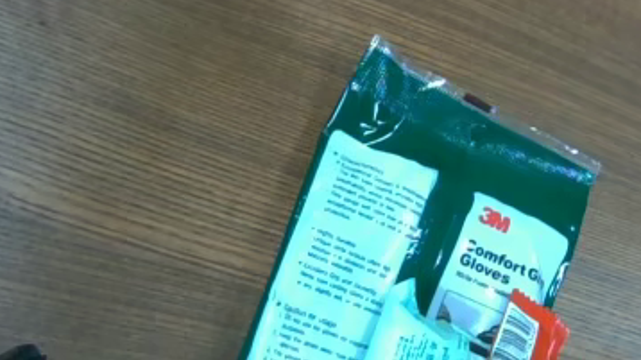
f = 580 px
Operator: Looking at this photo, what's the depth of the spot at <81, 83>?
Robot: About 239 millimeters.
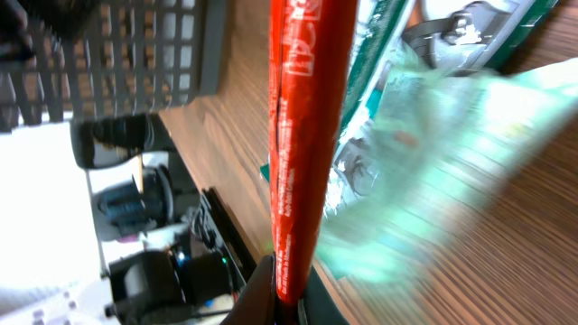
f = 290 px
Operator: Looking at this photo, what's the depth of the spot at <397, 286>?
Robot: About 209 millimeters.
